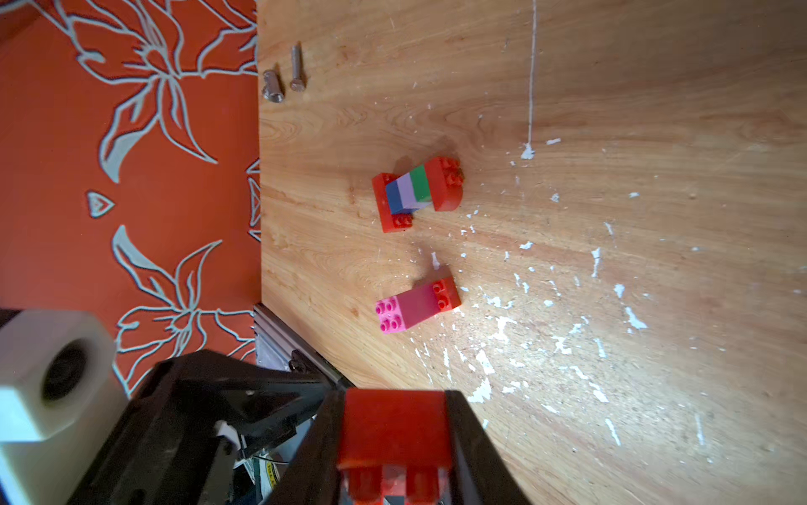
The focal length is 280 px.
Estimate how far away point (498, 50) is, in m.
0.258
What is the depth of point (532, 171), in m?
0.249
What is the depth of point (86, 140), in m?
0.472
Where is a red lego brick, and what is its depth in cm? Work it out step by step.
Position in the image: (444, 174)
Edge pixels: (429, 187), (463, 179)
Size in the image = sqrt((463 - 429)^2 + (187 - 179)^2) = 35 px
Physical size: about 3.7 cm
Depth = focal length * physical size / size in the image = 280 * 3.7 / 35 = 29.6 cm
